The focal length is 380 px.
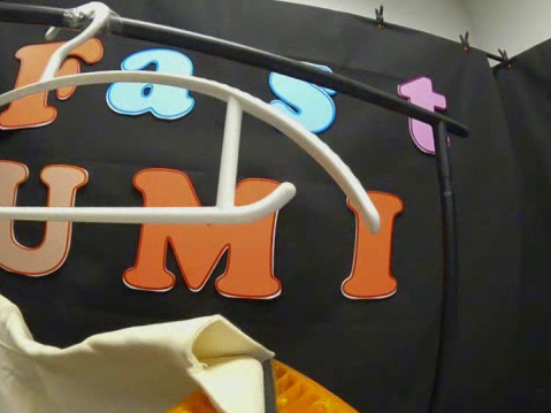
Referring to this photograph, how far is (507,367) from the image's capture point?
95.9 cm

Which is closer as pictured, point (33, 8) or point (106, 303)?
point (33, 8)

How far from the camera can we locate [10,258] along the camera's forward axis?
28.51 inches

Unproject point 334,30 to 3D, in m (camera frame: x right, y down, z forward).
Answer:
(0.210, -0.679, 1.113)

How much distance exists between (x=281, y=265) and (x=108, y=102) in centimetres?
66.3

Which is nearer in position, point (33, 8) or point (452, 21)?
point (33, 8)

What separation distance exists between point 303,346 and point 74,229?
63.1 cm

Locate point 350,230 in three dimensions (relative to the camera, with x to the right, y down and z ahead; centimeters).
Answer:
(19.3, 7.1, 93.1)

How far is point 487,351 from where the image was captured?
3.132ft

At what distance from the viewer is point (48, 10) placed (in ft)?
0.72

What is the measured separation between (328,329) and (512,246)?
774 mm

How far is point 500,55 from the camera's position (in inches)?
53.60

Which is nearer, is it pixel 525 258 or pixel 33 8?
pixel 33 8

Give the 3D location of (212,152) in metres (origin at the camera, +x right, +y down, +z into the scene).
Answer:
(-0.164, -0.160, 0.935)

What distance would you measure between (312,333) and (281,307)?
0.341ft

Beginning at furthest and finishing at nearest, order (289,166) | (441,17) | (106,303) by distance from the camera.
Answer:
1. (441,17)
2. (289,166)
3. (106,303)

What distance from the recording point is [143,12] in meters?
0.95

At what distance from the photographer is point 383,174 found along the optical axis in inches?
39.88

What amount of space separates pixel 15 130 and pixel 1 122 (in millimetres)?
62

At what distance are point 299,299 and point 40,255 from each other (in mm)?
636

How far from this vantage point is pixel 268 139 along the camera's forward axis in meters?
0.97

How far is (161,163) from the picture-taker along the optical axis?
0.89 meters

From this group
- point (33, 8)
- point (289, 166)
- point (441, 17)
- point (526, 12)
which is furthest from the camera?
point (441, 17)
